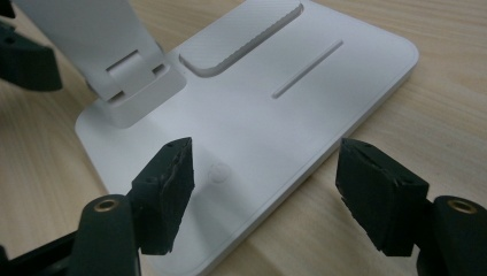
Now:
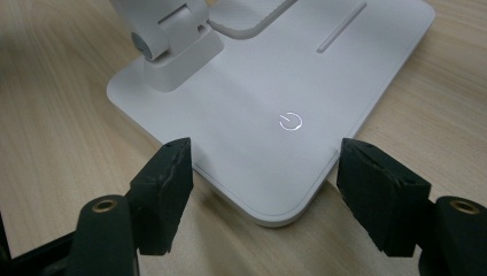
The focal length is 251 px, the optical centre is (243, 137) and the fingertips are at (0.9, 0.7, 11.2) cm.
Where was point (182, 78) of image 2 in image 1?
[139, 115]
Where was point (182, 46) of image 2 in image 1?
[136, 88]
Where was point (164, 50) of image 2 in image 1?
[117, 92]
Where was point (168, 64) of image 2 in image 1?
[123, 104]
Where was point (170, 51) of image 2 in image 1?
[124, 92]
